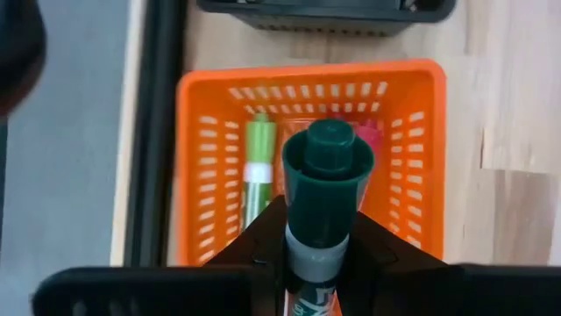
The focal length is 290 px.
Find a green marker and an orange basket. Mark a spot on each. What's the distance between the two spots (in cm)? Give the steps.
Green marker: at (259, 127), depth ≈ 16.3 cm
Orange basket: at (388, 92), depth ≈ 13.1 cm
Gap in the image plane ≈ 6.4 cm
Depth gap = 16.3 - 13.1 = 3.2 cm
Distance = √(gap in the image plane² + depth gap²) = √(6.4² + 3.2²) = 7.2 cm
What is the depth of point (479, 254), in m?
0.157
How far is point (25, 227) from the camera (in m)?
1.252
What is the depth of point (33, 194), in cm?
123.5
